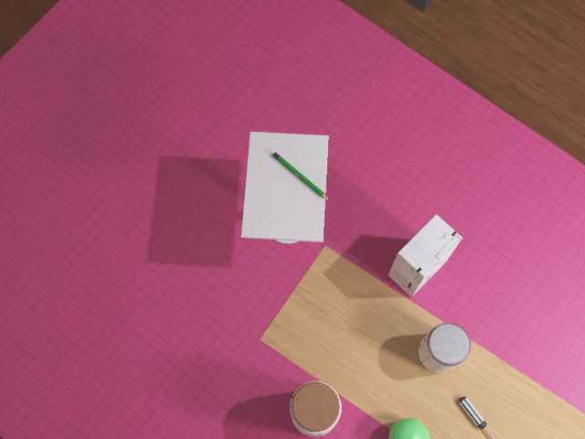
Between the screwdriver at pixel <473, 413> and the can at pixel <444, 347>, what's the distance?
around 0.15 m
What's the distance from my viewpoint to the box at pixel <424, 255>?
around 1.30 m
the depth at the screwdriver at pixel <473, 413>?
around 1.37 m
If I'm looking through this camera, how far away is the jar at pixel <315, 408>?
around 1.25 m
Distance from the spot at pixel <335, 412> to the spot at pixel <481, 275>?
around 0.41 m
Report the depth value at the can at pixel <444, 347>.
around 1.31 m
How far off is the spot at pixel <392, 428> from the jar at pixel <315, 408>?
around 0.17 m
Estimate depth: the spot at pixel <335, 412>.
around 1.25 m
